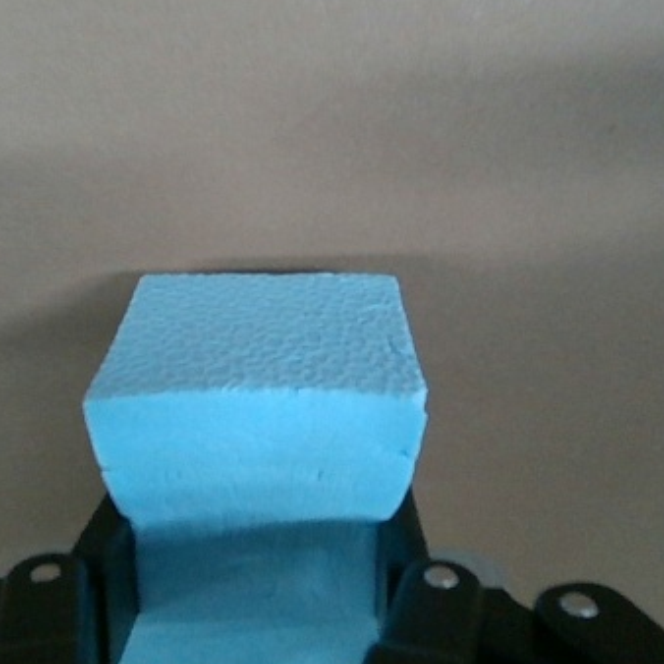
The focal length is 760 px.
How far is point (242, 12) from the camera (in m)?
0.157
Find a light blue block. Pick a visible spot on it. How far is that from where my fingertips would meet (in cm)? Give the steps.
Where the fingertips would meet: pixel (262, 541), depth: about 16.4 cm
Light blue block: pixel (258, 417), depth: about 11.8 cm
Ahead = object depth - fingertip depth = 11.8 - 16.4 = -4.6 cm
Right of the fingertips: about 0.2 cm
Down from the fingertips: about -3.7 cm
Straight-line distance = sqrt(ahead^2 + right^2 + down^2) = sqrt((-4.6)^2 + 0.2^2 + (-3.7)^2) = 5.9 cm
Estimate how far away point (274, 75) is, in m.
0.160
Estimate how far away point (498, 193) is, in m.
0.172
